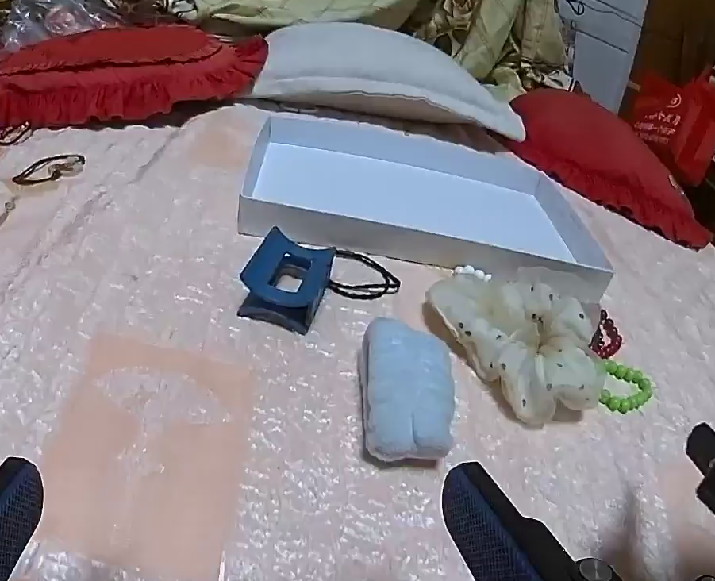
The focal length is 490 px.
(1) What depth would a depth sensor at the camera report for the spot at pixel (x=445, y=34) (centimetres)? Round it. Say it as you would aloud.
Solution: one hundred nine centimetres
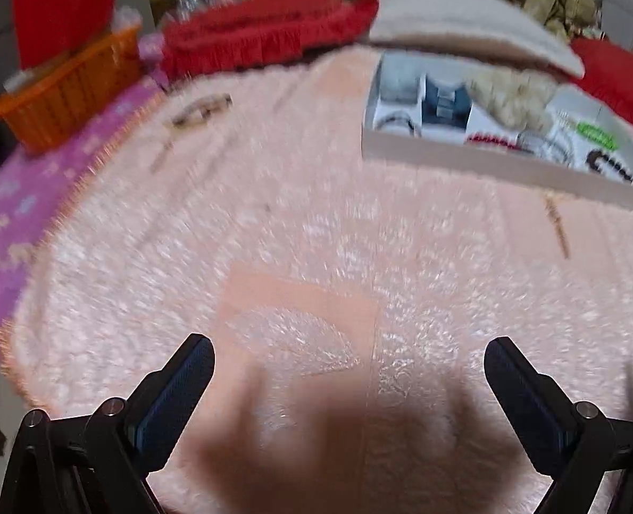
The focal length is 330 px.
(2) What depth would a depth sensor at the camera report for the spot at pixel (x=588, y=261) (centimetres)? Round it. Say it as you would aloud.
Solution: nineteen centimetres
